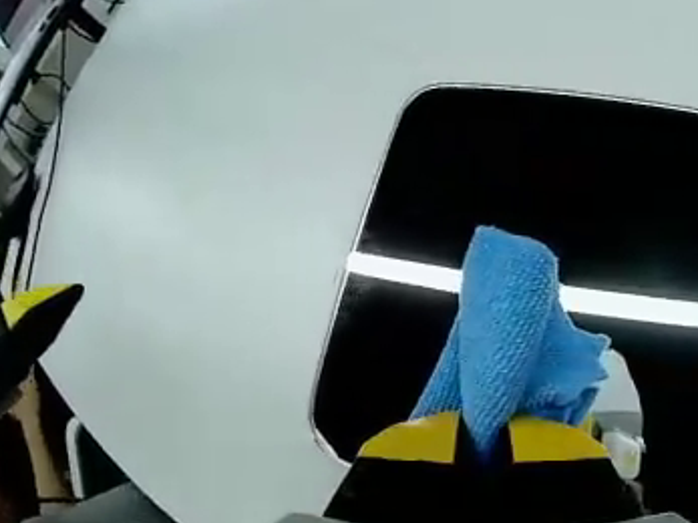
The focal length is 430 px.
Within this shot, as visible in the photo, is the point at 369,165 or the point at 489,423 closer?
the point at 489,423

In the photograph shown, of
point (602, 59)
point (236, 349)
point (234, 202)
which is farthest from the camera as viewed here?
point (234, 202)

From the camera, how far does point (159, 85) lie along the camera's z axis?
0.32 metres

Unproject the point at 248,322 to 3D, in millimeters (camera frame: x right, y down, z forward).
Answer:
(-48, 29, 196)

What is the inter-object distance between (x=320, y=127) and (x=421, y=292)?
0.11m

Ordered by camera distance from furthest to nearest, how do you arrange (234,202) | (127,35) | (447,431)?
(127,35)
(234,202)
(447,431)

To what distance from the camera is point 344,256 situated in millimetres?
180

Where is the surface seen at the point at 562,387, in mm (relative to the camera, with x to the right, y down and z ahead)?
(53, 34, 96)

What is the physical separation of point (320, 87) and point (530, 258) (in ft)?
0.53

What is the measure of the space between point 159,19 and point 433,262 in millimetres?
449

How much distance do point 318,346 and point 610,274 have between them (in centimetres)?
11.6

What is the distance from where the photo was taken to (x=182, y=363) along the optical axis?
0.21m

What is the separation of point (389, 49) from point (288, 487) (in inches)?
8.65

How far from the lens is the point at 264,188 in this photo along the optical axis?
0.709ft

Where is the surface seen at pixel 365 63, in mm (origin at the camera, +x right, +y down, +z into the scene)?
(5, -106, 211)

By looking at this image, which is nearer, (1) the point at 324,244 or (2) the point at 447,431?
(2) the point at 447,431

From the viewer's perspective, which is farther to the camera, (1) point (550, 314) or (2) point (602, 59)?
(2) point (602, 59)

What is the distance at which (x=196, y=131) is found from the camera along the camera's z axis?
26.7 cm

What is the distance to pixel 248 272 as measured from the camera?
0.20m

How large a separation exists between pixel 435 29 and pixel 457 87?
51mm

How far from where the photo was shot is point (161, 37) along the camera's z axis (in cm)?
36.8

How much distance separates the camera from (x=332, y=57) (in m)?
0.23

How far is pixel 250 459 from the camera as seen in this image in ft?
0.58
